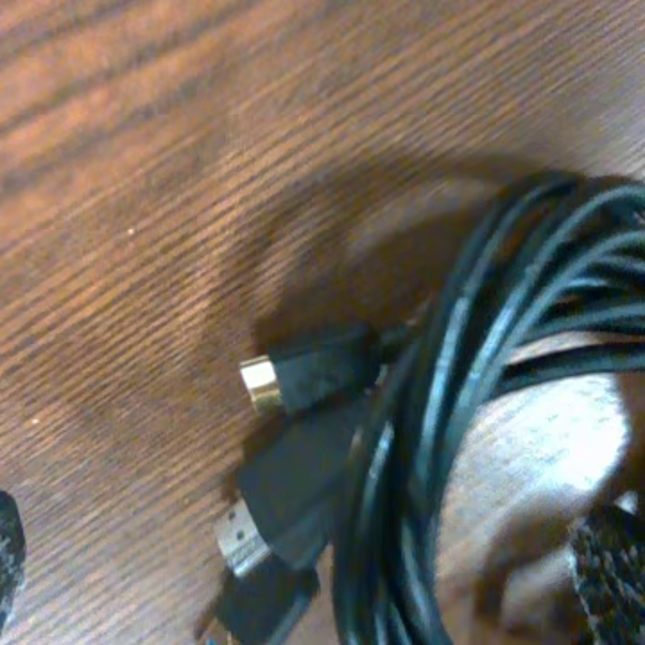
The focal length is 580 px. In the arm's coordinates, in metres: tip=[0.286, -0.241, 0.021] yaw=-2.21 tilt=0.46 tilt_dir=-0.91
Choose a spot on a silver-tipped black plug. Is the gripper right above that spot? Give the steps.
Silver-tipped black plug: at (273, 502)
Spot straight below the gripper: (296, 498)
Error right in the picture ≈ -0.004 m
Error up in the picture ≈ -0.001 m
Picture right, in the arm's axes = (cos(yaw), sin(yaw)) = (cos(-2.21), sin(-2.21)) = (-0.597, -0.803)
Picture up, in the arm's axes = (-sin(yaw), cos(yaw)) = (0.803, -0.597)
Move = error right × picture right + error up × picture up = -0.004 × (-0.597, -0.803) + (-0.001) × (0.803, -0.597) = (0.002, 0.004) m
New position = tip + move = (0.286, -0.241) + (0.002, 0.004) = (0.288, -0.237) m
Length of the move = √(0.002² + 0.004²) = 0.004 m
Lined up (within 0.02 m)? 0.004 < 0.02, so yes
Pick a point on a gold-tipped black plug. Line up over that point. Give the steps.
Gold-tipped black plug: at (301, 375)
Spot straight below the gripper: (296, 498)
Error right in the picture ≈ 0.001 m
Error up in the picture ≈ 0.023 m
Picture right, in the arm's axes = (cos(yaw), sin(yaw)) = (cos(-2.21), sin(-2.21)) = (-0.597, -0.803)
Picture up, in the arm's axes = (-sin(yaw), cos(yaw)) = (0.803, -0.597)
Move = error right × picture right + error up × picture up = 0.001 × (-0.597, -0.803) + 0.023 × (0.803, -0.597) = (0.018, -0.015) m
New position = tip + move = (0.286, -0.241) + (0.018, -0.015) = (0.304, -0.256) m
Length of the move = √(0.018² + (-0.015)²) = 0.023 m
Lined up to begin with (within 0.02 m)? 0.023 ≥ 0.02, so no
